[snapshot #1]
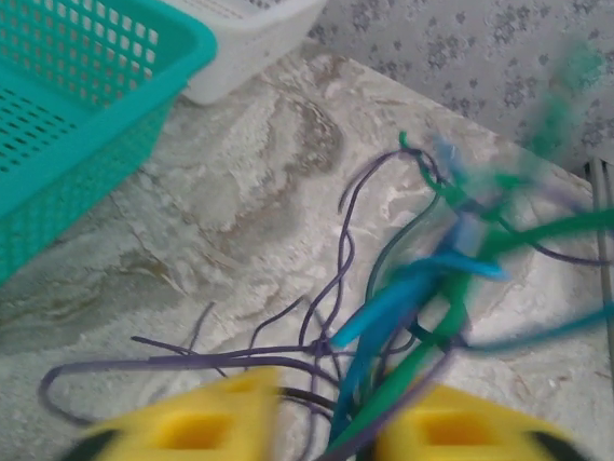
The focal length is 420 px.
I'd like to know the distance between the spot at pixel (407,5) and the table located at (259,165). About 33.5 centimetres
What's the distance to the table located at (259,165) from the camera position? About 37.0 centimetres
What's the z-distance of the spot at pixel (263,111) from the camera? About 41.8 centimetres
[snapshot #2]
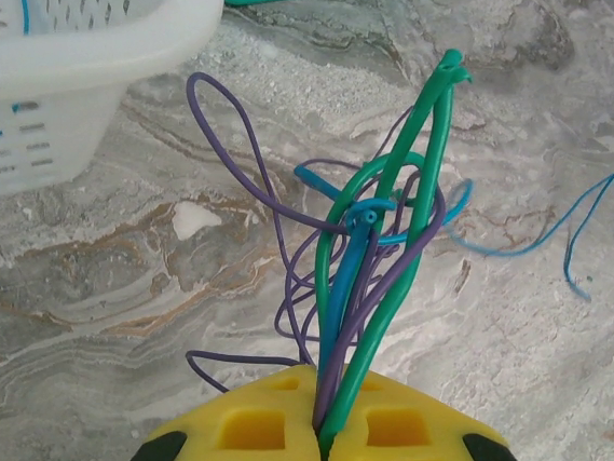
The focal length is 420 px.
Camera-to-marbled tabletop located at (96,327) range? About 16.2 centimetres
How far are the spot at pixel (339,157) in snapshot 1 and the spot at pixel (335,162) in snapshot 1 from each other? About 1.0 centimetres
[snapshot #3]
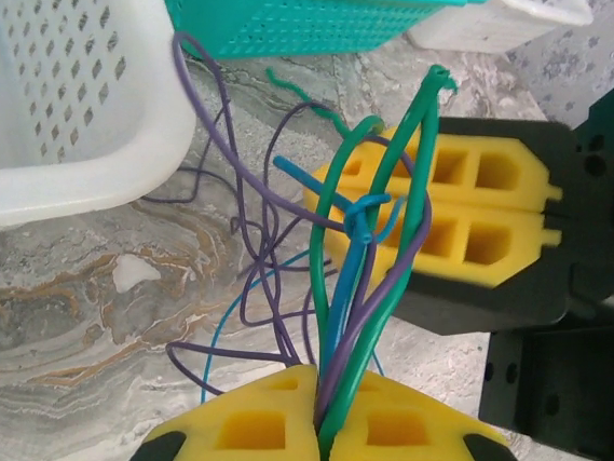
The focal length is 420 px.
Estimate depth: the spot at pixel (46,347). About 17.7 centimetres
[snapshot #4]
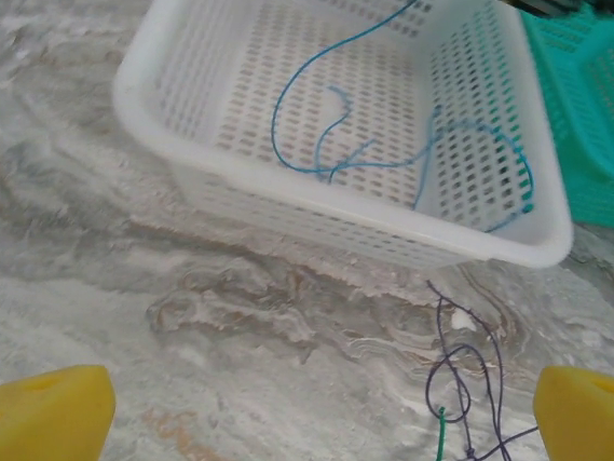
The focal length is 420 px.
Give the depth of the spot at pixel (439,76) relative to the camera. About 41.9 centimetres
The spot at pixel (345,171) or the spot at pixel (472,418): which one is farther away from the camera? The spot at pixel (345,171)
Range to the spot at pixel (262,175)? About 19.5 centimetres
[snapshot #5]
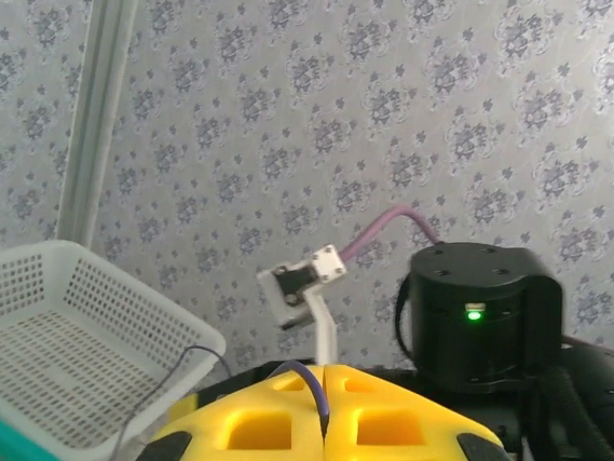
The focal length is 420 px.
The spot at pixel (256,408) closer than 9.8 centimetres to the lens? Yes
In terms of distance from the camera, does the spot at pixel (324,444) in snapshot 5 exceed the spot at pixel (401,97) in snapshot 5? No
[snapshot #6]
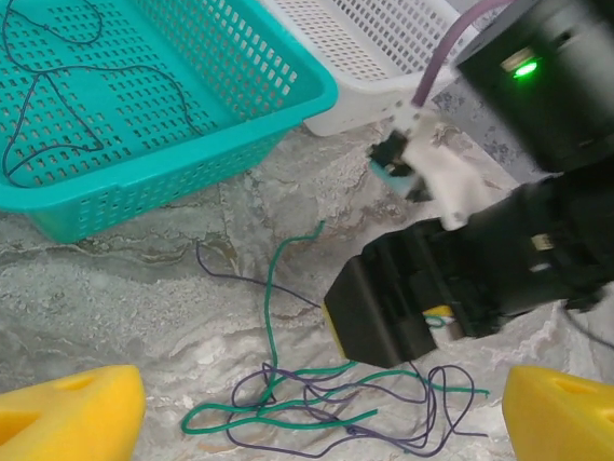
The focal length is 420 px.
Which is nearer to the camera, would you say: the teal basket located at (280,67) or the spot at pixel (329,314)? The spot at pixel (329,314)
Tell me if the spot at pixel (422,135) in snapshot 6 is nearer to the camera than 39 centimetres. Yes
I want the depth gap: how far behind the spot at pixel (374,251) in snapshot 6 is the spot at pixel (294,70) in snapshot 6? About 14.4 centimetres
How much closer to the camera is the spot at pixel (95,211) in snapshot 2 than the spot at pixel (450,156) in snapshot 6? 6.2 centimetres
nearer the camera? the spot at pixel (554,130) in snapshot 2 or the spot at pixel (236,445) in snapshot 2 The spot at pixel (236,445) in snapshot 2
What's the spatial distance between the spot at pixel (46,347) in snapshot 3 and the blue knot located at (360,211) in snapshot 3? About 16.1 centimetres
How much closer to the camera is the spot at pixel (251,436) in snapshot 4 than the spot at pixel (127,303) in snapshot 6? 6.2 centimetres
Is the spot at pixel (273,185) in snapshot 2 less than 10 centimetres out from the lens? No
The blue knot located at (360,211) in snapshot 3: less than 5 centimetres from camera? No
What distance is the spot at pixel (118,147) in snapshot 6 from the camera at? About 36.6 centimetres
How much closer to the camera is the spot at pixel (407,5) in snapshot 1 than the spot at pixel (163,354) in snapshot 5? 10.6 centimetres
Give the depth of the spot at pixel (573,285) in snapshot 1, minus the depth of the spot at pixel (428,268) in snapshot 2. 15.9 centimetres
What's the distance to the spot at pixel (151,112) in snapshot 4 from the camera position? About 19.6 centimetres
